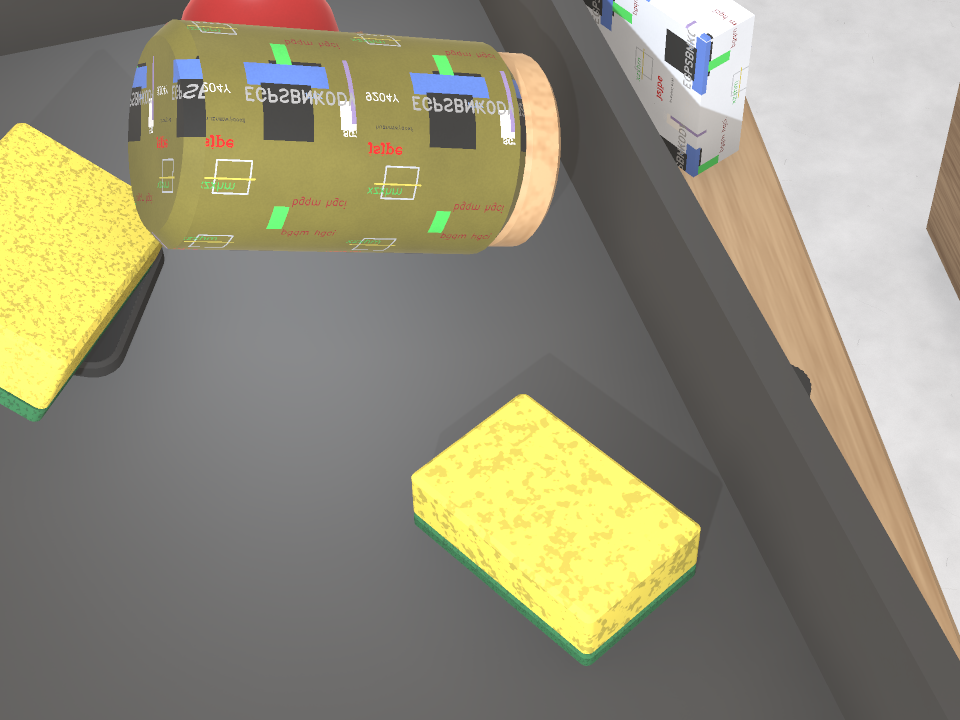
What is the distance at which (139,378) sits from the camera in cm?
70.4

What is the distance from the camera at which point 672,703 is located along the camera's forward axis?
1.989ft

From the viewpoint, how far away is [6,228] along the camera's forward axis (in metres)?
0.66

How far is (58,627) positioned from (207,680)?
0.187ft

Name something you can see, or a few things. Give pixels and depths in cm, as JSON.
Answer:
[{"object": "sponge", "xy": [555, 527], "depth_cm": 62.0}, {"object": "box", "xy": [684, 70], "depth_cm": 74.7}]

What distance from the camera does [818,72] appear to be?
70.36 inches

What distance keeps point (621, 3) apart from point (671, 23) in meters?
0.03

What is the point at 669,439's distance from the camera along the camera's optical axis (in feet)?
2.23

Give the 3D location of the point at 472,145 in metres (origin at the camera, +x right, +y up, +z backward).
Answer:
(-0.003, 0.079, -0.681)

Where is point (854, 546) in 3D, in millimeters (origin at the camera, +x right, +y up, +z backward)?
(113, -56, -559)

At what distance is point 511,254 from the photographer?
747 millimetres

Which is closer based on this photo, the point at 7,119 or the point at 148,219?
the point at 148,219

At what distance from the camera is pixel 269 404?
0.69 meters

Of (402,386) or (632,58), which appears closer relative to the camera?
(402,386)

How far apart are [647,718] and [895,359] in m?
0.98

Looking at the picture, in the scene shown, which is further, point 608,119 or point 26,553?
point 608,119

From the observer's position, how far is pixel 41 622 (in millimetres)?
631

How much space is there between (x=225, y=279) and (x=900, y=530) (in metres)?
0.28
